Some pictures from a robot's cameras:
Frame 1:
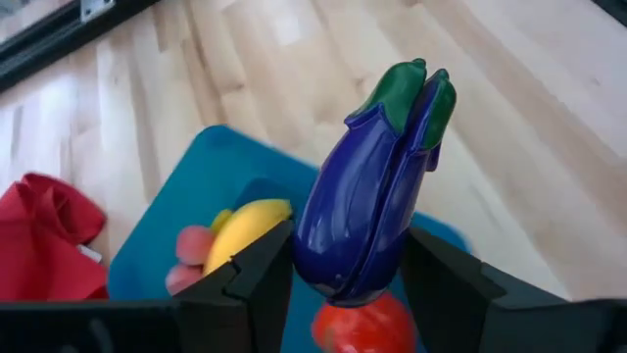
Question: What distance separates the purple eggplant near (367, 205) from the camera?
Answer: Approximately 0.102m

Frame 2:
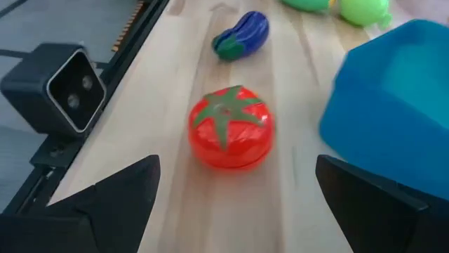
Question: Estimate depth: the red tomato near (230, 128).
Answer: Approximately 0.126m

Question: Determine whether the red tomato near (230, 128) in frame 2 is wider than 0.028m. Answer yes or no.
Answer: Yes

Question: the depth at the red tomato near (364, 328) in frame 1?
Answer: Approximately 0.175m

